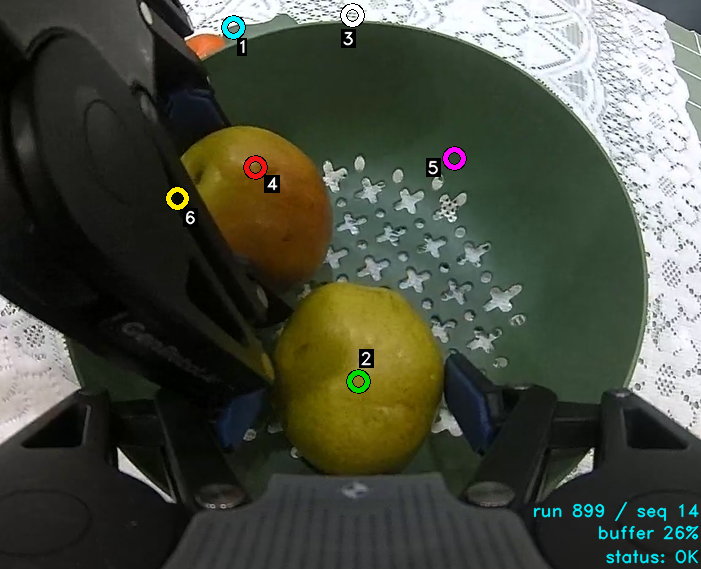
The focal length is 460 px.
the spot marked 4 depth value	5.8 inches
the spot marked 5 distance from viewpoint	8.5 inches
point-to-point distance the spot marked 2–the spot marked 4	3.0 inches
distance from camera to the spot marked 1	7.0 inches
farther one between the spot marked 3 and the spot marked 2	the spot marked 3
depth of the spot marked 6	3.9 inches
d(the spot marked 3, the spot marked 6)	11.1 inches
